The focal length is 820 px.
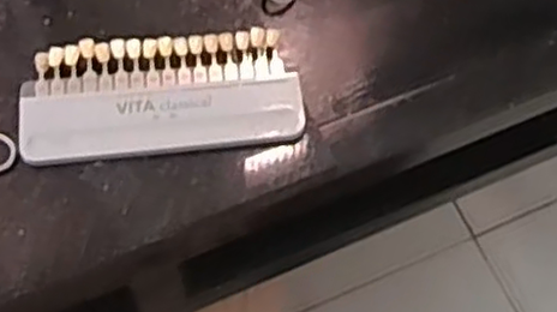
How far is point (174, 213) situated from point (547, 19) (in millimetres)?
254

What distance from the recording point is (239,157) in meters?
0.429

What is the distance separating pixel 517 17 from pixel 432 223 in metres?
0.718

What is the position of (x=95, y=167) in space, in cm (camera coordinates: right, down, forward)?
(-9.5, 0.6, 42.5)

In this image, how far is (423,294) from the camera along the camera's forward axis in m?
1.190

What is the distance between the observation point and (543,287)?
139.7 cm

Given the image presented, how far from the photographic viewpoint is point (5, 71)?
17.62 inches

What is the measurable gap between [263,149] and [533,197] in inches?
33.16

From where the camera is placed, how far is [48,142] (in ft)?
1.402

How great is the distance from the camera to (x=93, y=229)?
408 mm

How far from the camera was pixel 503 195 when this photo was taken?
3.877ft

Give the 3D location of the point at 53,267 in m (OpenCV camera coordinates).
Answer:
(-0.110, 0.054, 0.401)

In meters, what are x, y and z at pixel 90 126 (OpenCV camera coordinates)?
(-0.098, -0.015, 0.430)

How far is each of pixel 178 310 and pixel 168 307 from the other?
1.2 cm

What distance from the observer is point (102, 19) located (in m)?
0.465

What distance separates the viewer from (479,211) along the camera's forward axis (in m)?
1.193
